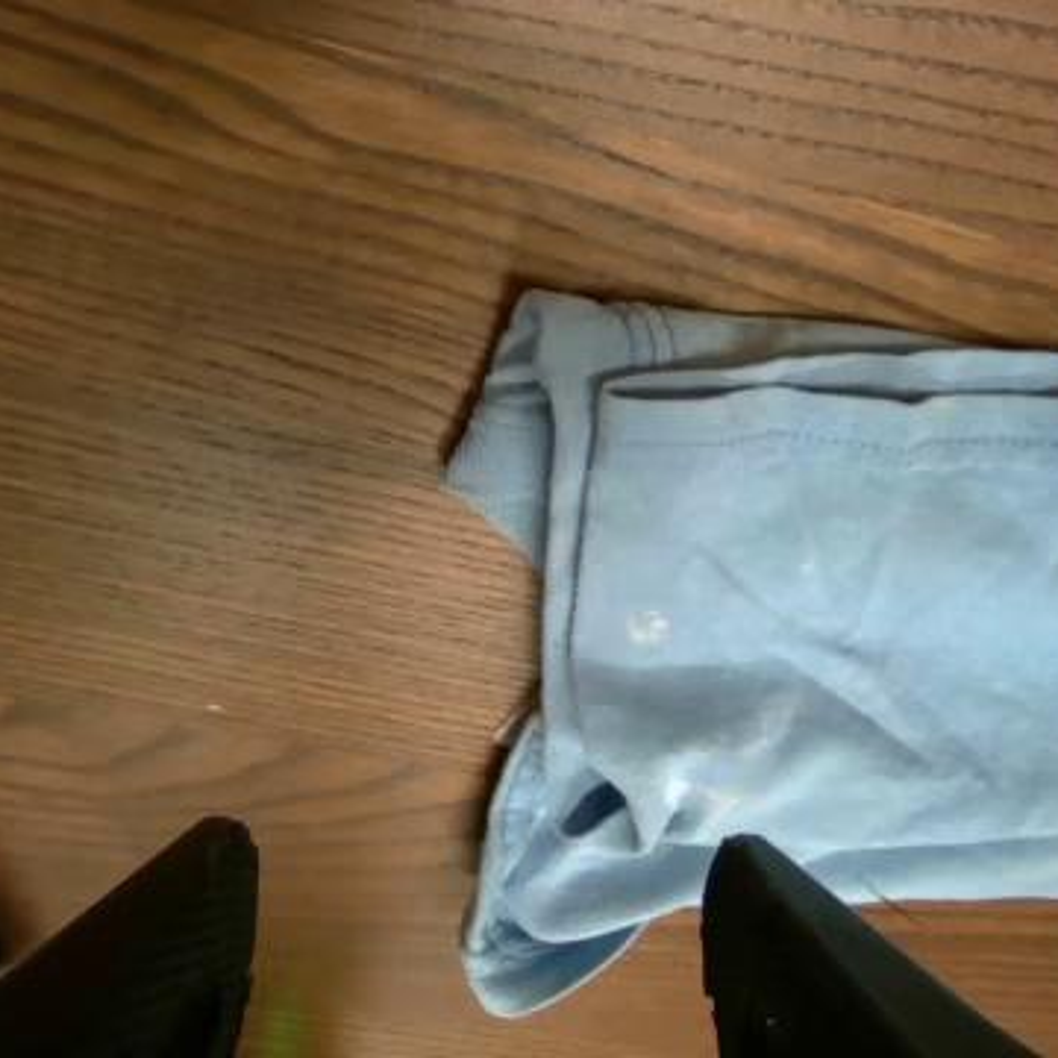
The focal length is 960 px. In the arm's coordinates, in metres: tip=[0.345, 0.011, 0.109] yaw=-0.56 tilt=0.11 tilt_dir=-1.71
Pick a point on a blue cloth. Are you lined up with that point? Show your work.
Blue cloth: at (985, 615)
Where the gripper would land: (459, 394)
Offset right in the image ≈ 0.126 m
Offset up in the image ≈ -0.058 m
Image right, in the arm's axes = (cos(yaw), sin(yaw)) = (cos(-0.56), sin(-0.56)) = (0.847, -0.531)
Image up, in the arm's axes = (-sin(yaw), cos(yaw)) = (0.531, 0.847)
Move = offset right · image right + offset up · image up = 0.126 · (0.847, -0.531) + (-0.058) · (0.531, 0.847) = (0.076, -0.116) m
Goal = tip + move = (0.345, 0.011) + (0.076, -0.116) = (0.421, -0.105) m
Distance to move = √(0.076² + (-0.116)²) = 0.139 m
Lined up (within 0.02 m)? 0.139 ≥ 0.02, so no
